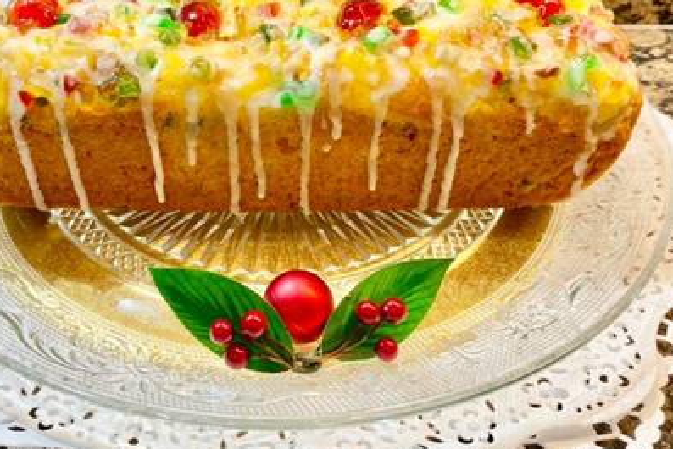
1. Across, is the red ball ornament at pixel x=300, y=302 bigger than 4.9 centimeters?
no
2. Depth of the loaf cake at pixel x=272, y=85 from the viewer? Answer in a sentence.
Relative to the camera, the loaf cake at pixel x=272, y=85 sits at a depth of 57.0 centimeters.
